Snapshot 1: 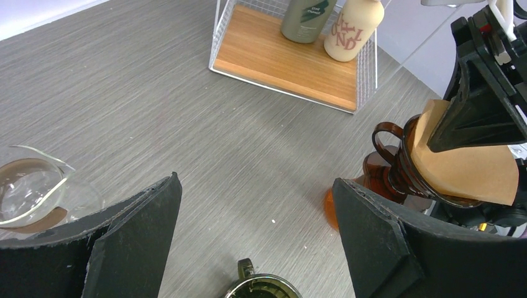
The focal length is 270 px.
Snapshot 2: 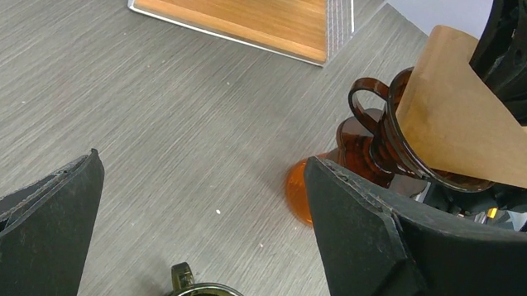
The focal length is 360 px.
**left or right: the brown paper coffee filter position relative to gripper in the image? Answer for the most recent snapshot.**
right

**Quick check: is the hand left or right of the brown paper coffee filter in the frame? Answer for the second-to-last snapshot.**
left

